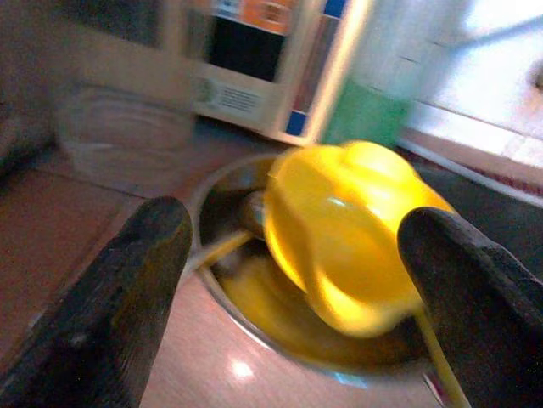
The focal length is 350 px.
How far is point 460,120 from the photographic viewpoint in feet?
1.46

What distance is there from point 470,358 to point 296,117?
228mm

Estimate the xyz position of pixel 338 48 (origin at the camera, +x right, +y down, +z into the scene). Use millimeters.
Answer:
(45, -109, 240)

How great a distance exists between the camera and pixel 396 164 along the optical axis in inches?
7.60

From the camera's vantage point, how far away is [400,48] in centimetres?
23.4

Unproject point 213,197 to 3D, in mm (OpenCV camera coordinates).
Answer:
(-36, -4, 204)

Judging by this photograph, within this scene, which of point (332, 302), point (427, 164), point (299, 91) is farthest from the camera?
point (427, 164)

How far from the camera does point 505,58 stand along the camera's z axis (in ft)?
1.31

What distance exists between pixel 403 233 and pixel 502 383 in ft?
0.16

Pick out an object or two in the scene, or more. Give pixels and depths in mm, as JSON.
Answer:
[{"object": "yellow bowl", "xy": [344, 230], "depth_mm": 163}]

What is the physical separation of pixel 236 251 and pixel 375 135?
0.16 metres

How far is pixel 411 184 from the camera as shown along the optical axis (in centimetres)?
18.7

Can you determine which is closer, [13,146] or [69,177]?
[13,146]

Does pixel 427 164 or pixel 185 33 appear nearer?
pixel 185 33

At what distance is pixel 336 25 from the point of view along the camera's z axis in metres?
0.23

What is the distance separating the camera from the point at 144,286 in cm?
6.8

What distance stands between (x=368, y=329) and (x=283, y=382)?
0.05 meters

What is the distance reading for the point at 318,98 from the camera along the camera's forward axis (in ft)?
0.86
